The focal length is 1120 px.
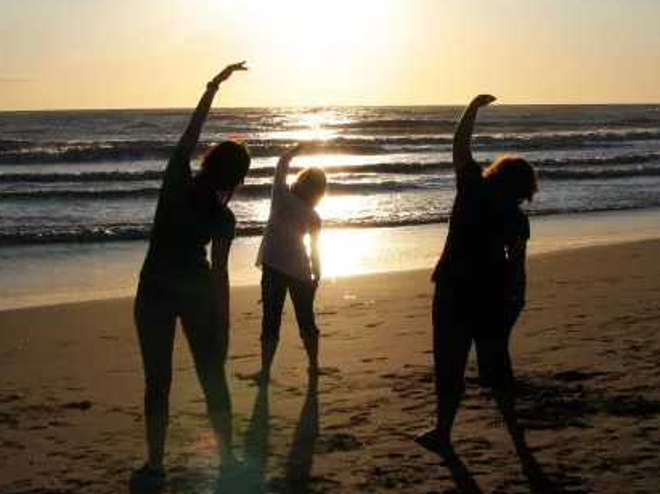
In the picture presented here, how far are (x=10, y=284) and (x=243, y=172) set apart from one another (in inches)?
350

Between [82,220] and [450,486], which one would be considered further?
[82,220]

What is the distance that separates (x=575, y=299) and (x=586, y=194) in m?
15.9

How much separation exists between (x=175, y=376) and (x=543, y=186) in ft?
73.0

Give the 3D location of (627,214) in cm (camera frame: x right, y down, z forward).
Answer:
(571, -63, 2196)

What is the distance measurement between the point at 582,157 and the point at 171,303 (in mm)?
34992

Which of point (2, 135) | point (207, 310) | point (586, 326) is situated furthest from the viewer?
point (2, 135)

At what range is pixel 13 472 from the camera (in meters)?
5.47

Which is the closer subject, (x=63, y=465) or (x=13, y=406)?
(x=63, y=465)

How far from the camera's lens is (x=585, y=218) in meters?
21.1

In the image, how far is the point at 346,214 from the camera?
73.3 ft

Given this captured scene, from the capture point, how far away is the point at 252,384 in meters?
7.43

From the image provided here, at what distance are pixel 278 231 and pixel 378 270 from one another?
689cm

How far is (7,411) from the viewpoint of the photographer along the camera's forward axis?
6.77m

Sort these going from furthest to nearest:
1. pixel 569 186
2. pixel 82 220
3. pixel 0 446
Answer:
1. pixel 569 186
2. pixel 82 220
3. pixel 0 446

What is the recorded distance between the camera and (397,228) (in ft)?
65.0

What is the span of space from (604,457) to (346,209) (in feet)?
58.7

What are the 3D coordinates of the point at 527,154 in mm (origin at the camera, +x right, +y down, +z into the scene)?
(7303, -3420, 42060)

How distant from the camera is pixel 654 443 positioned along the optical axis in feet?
19.0

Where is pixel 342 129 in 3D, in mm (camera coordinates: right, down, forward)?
(697, -6503, 61914)

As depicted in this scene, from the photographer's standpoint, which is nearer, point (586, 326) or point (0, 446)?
point (0, 446)

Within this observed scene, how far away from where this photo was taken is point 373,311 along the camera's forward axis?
1039cm

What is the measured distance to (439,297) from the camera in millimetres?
5698
